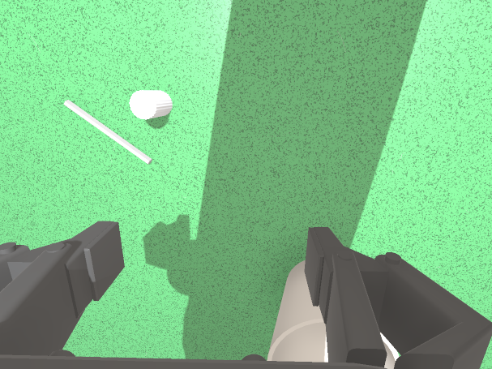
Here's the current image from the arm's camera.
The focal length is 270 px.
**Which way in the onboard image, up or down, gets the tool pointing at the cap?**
up

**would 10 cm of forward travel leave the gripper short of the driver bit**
yep

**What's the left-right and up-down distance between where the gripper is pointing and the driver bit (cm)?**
10.8 left, 2.9 up

